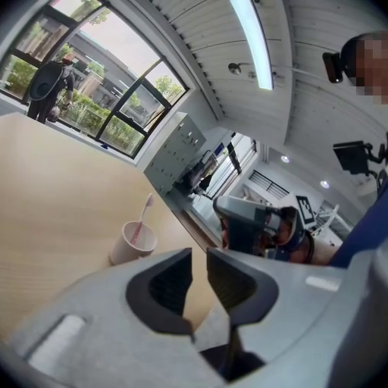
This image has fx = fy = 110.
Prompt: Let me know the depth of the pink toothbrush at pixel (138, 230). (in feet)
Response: 0.7 feet

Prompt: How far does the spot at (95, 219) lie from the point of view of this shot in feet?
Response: 0.8 feet

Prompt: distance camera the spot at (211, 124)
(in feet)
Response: 9.2 feet

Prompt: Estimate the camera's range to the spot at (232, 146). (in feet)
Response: 14.4 feet

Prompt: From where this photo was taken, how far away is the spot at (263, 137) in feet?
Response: 7.0 feet

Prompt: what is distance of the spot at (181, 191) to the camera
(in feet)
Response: 10.8 feet

